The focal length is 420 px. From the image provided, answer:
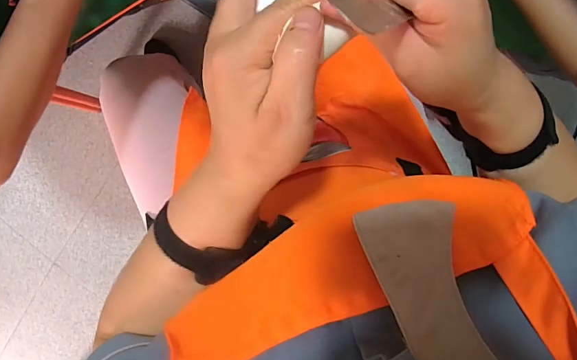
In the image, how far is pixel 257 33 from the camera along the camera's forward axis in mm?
214

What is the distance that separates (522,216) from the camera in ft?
0.74

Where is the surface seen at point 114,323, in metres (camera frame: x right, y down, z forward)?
(-0.135, 0.117, 0.305)

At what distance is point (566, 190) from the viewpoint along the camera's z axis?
0.29 m

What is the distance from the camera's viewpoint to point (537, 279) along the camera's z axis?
0.20 meters

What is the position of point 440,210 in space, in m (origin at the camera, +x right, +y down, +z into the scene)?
(0.094, 0.018, 0.248)

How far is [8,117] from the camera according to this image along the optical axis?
0.32m

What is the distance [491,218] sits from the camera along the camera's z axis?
0.788 feet

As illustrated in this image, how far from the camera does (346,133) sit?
1.703 ft

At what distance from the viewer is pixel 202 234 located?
0.907 ft

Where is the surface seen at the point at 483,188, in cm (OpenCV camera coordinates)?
(13.0, 0.6, 26.0)

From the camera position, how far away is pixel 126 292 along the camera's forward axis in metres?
0.31
